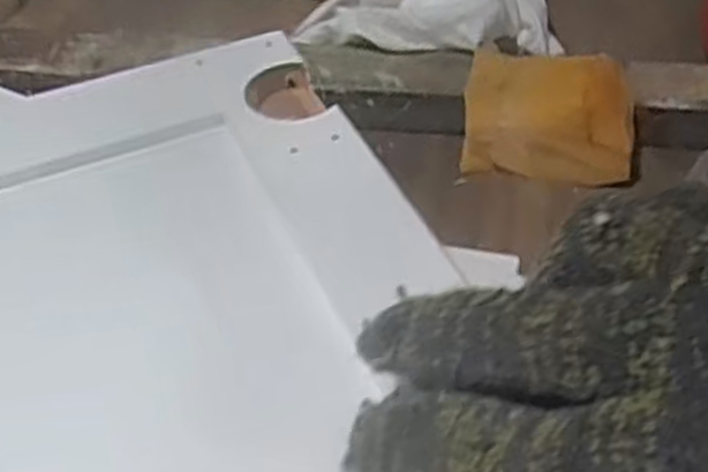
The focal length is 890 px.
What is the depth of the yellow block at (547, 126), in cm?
61.9
